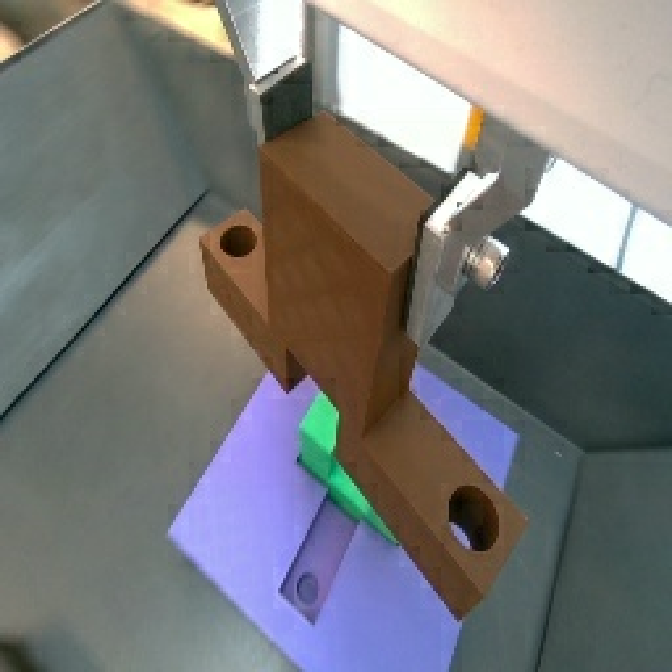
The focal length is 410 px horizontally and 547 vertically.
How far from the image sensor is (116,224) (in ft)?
1.66

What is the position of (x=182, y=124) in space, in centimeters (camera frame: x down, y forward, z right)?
(-21.4, 55.2, -19.8)

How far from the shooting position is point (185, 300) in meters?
0.50

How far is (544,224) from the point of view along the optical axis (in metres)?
0.43

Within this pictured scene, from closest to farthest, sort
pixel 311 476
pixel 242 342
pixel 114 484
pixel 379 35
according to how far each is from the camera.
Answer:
pixel 379 35
pixel 311 476
pixel 114 484
pixel 242 342

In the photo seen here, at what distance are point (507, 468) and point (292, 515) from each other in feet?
0.65

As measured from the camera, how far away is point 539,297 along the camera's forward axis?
39.7 centimetres

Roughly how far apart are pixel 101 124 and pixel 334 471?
1.395 feet

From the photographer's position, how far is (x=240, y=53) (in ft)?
0.42

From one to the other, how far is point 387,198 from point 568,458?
0.42 m

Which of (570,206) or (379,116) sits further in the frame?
(379,116)

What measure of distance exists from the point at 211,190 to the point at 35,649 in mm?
436

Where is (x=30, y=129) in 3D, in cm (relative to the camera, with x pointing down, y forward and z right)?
(-17.2, 45.2, -33.3)

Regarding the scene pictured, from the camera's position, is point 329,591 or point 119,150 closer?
point 329,591

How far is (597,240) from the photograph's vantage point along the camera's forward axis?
0.41 m

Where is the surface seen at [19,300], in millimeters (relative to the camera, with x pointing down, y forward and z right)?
(-28, 440, -335)

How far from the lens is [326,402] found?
333mm

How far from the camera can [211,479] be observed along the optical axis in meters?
0.36

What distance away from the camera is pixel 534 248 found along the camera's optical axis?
381 mm

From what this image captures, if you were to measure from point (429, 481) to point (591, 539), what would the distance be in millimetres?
323

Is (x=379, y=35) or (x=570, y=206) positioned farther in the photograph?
(x=570, y=206)

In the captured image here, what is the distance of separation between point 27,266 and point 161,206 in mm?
162

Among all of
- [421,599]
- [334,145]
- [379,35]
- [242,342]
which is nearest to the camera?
[379,35]
